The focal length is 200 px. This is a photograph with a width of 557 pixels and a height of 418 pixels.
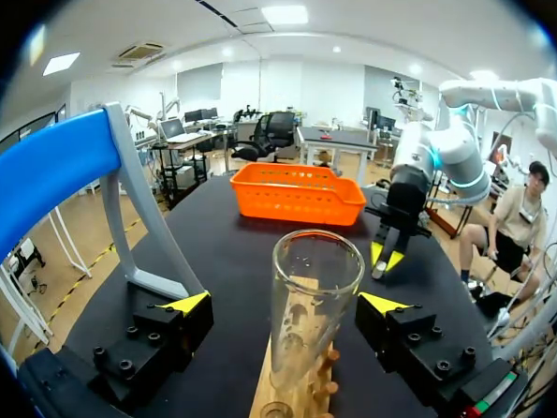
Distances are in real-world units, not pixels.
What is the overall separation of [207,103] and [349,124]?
13.117 feet

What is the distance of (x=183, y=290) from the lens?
25.2 cm

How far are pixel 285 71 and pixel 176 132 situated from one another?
3.740 metres

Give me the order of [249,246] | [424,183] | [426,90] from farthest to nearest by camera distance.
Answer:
[426,90], [249,246], [424,183]

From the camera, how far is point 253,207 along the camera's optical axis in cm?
43.9

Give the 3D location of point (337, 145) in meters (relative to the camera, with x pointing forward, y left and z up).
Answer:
(1.602, -0.502, 0.550)

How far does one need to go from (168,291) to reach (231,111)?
565.5cm

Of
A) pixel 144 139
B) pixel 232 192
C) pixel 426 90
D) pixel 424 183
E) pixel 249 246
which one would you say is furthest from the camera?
pixel 426 90

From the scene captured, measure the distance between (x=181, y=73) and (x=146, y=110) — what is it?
166.4 cm

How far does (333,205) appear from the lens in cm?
40.1

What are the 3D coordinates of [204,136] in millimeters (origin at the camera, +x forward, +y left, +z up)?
(1970, 805, 803)

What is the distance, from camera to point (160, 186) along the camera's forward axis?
2431 millimetres

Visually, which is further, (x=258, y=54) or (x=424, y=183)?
(x=258, y=54)

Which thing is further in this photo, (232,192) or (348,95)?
(348,95)

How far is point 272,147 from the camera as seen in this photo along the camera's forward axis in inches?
98.60

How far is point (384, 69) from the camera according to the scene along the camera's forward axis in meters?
3.713

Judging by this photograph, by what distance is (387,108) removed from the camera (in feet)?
13.922

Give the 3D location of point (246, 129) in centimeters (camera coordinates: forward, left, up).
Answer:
(366.9, 62.6, 156.4)

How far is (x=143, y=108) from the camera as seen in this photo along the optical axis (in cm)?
384.7

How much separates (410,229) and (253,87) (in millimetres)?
5523

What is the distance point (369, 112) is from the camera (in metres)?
4.343

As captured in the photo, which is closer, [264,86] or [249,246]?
[249,246]

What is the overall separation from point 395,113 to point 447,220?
3656 millimetres
